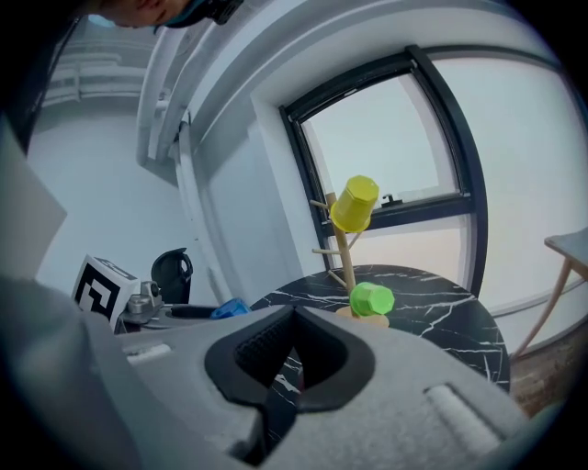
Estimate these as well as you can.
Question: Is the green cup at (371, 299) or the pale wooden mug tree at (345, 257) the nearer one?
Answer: I'd say the green cup.

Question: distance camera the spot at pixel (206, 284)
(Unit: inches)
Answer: That's 37.9 in.

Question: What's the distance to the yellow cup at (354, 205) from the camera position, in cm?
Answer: 18.1 cm.

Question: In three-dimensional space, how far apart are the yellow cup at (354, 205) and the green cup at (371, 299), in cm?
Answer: Around 16.0 cm.

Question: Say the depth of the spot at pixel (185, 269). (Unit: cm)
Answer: 65.0 cm or so.

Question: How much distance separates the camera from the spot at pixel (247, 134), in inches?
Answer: Roughly 26.1 in from the viewpoint.

